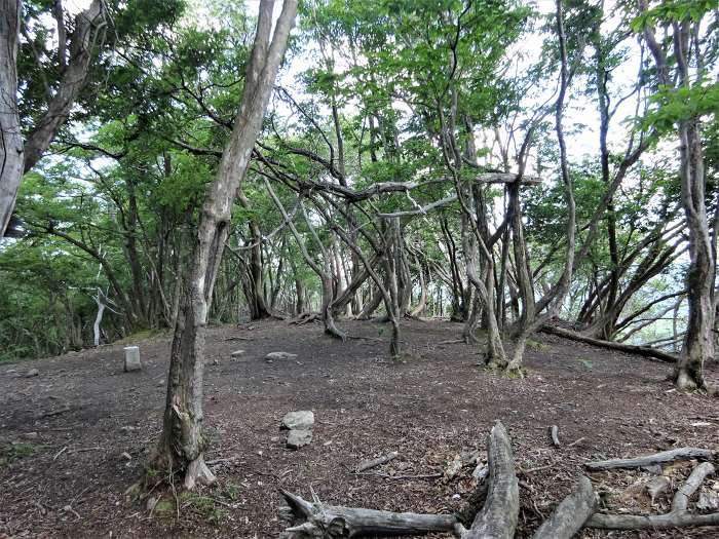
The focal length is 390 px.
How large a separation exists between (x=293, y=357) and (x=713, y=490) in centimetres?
630

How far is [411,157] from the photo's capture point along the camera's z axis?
26.2ft

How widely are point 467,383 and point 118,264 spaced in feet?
51.6

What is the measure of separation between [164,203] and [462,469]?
877cm

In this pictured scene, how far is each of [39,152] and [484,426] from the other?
5.06m

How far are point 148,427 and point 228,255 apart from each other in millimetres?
11804

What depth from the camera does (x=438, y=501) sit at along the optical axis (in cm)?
268

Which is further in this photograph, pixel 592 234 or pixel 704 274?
pixel 592 234

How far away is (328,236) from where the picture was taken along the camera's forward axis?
14.5 meters

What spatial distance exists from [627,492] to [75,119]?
6.39 metres

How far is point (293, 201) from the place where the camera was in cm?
1348

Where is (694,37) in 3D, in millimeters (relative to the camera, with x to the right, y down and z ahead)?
(4667, -3230, 5418)

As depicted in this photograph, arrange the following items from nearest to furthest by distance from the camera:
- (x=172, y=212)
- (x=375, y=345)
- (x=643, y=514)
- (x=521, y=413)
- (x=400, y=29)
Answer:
(x=643, y=514) < (x=521, y=413) < (x=400, y=29) < (x=375, y=345) < (x=172, y=212)

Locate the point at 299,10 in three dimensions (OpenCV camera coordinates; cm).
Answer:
(-123, -529, 796)

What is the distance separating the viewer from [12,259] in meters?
12.5

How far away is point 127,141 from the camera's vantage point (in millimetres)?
4969

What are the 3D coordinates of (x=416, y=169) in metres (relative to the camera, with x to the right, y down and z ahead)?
(1.06, -1.86, 7.26)

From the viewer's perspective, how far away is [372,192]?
5887mm

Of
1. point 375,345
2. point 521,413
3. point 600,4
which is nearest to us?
point 521,413

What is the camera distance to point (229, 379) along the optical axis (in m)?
6.26

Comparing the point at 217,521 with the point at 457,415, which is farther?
the point at 457,415

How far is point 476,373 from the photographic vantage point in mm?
5695
